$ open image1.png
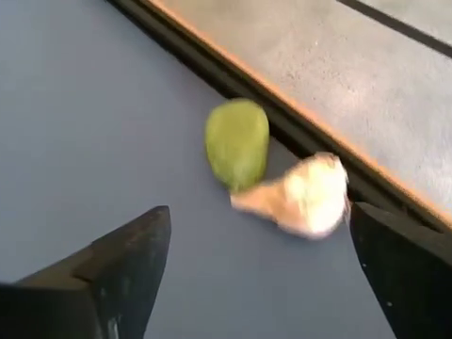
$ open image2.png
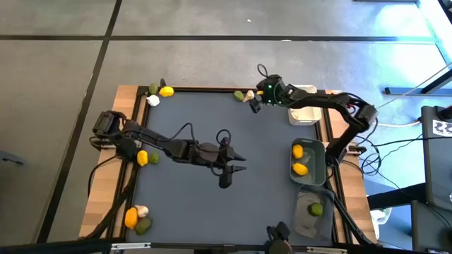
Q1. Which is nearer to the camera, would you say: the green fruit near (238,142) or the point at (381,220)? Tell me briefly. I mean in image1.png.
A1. The point at (381,220), it seems.

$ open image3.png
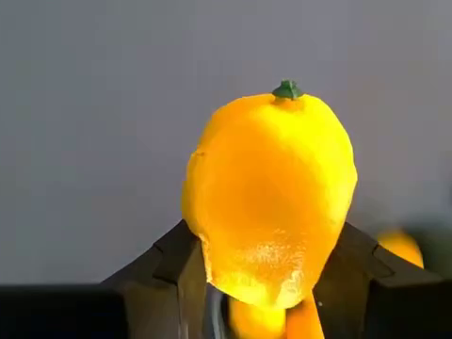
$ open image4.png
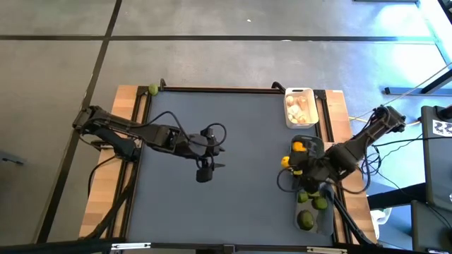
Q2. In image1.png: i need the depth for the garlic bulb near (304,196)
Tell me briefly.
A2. 17.5cm.

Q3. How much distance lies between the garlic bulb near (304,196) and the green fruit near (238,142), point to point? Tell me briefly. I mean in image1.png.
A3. Around 5.3cm, point to point.

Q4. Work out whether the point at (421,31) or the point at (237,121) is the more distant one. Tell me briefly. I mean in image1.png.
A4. The point at (421,31) is more distant.

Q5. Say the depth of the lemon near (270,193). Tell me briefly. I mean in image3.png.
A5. 7.3cm or so.

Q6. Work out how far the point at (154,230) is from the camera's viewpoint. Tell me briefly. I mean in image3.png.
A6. It's 29.0cm away.

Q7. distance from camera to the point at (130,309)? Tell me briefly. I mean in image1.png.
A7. The point at (130,309) sits about 7.5cm away.

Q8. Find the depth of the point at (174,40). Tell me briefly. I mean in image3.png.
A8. 32.0cm or so.

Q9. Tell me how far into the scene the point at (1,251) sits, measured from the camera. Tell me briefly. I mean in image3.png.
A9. About 27.9cm.

